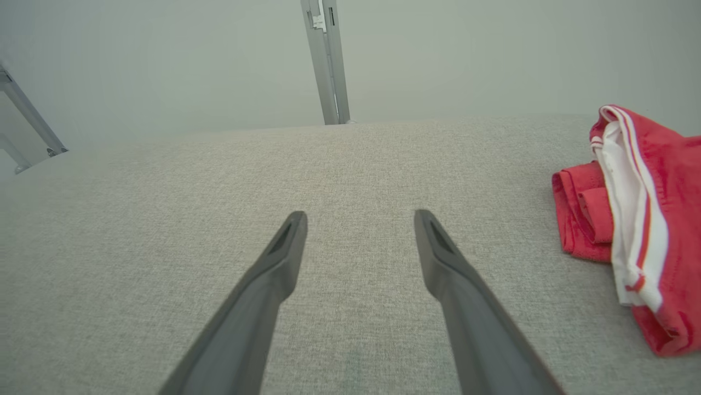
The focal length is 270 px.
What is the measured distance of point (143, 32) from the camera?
653 millimetres

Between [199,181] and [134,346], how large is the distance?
0.612ft

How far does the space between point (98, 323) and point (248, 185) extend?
0.543 feet

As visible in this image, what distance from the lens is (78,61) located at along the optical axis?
28.16 inches

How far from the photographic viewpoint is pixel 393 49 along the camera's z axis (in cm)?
63.1

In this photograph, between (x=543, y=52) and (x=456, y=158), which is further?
(x=543, y=52)

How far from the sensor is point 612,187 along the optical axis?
0.590 feet

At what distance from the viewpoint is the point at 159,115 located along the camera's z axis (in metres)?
0.797

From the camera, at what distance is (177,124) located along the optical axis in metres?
0.809

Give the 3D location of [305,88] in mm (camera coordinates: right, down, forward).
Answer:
(-116, -275, 702)

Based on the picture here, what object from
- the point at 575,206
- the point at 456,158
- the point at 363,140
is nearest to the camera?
the point at 575,206

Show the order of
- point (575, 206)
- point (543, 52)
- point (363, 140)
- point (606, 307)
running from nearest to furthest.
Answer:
point (606, 307), point (575, 206), point (363, 140), point (543, 52)

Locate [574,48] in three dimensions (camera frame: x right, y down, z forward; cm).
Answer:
(49.5, -32.3, 57.8)

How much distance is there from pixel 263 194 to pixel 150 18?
0.678 m

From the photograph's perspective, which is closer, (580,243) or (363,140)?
(580,243)

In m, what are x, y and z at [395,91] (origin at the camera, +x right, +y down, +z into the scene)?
(0.115, -0.262, 0.691)

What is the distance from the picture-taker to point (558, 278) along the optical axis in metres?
0.175

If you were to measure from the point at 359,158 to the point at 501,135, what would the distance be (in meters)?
0.181

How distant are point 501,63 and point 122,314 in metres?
0.774

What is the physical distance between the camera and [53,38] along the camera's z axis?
2.229 feet

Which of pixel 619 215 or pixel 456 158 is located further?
pixel 456 158

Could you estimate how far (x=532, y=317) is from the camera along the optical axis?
0.159 m

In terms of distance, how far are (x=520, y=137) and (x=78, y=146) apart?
1299 mm
